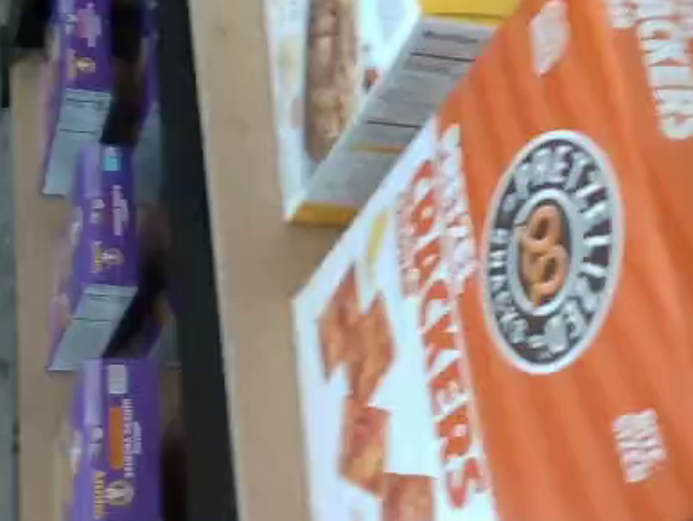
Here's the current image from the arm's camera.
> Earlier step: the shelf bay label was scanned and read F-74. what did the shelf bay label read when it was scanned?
The shelf bay label read F-74.
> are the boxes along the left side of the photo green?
No, they're purple.
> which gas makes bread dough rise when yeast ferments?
carbon dioxide
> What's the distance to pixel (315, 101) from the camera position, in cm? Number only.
41.7
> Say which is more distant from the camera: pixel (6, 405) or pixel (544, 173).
pixel (6, 405)
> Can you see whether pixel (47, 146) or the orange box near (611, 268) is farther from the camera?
pixel (47, 146)
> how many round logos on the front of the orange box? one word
One
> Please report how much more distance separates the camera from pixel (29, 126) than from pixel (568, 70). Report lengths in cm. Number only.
94.5
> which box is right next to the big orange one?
the white and yellow box
